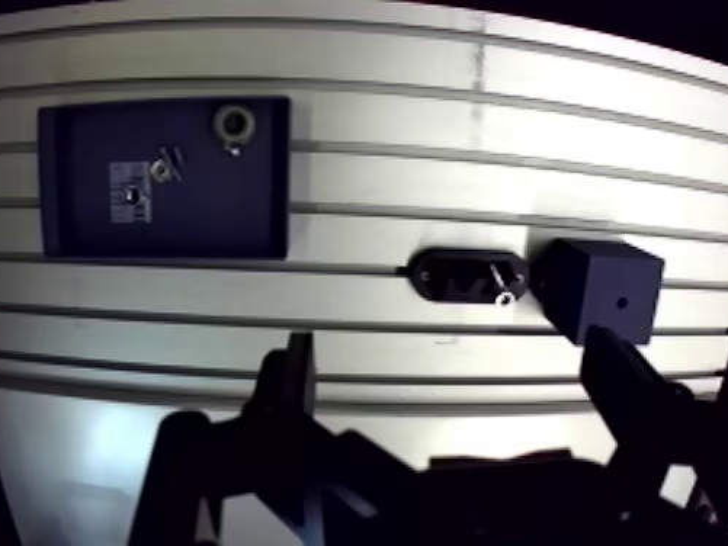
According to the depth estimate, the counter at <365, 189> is 44.9 cm from the camera.
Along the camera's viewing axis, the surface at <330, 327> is 48.2 cm out.
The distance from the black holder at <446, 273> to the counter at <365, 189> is 9.5 cm.
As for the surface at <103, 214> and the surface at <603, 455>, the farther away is the surface at <603, 455>.
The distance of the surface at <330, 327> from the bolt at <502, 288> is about 15.0 cm.
